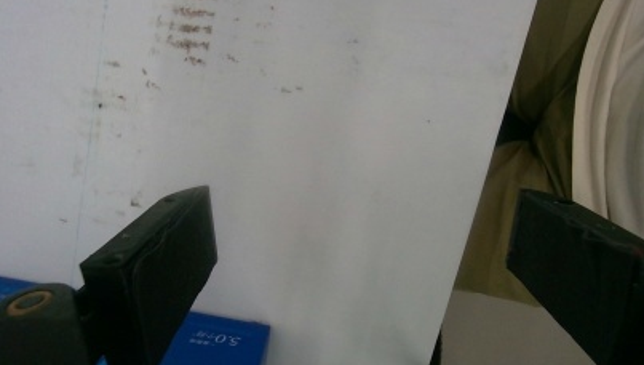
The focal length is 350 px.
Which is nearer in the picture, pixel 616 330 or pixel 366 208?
pixel 616 330

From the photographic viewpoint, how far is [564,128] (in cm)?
33.4

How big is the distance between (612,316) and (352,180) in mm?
203

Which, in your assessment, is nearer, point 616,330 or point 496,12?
point 616,330

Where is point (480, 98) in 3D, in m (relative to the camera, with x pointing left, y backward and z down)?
(-0.117, -0.253, -0.062)

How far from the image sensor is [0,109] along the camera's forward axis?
0.255 meters

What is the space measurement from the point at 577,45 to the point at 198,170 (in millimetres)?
365

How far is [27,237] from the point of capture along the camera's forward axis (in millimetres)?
270

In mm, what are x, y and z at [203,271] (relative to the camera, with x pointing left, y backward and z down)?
(31, -90, 23)

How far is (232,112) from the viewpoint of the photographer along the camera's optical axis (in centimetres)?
25.5

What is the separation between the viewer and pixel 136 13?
9.64 inches

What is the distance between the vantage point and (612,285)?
0.206ft

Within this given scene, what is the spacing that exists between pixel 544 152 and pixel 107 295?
40.4 cm

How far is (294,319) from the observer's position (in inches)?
10.96

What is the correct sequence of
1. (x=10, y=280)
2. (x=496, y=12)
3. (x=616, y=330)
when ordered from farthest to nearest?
(x=10, y=280) > (x=496, y=12) > (x=616, y=330)

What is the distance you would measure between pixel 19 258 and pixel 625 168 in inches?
19.91

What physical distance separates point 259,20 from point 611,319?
0.250m

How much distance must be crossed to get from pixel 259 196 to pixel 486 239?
24.4 cm

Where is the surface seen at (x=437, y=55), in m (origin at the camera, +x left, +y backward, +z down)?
(-0.083, -0.249, -0.092)

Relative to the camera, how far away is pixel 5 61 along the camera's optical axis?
0.250 m

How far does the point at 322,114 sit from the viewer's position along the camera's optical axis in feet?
0.837

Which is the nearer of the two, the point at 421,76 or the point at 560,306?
the point at 560,306

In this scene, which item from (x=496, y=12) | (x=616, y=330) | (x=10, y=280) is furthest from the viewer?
(x=10, y=280)
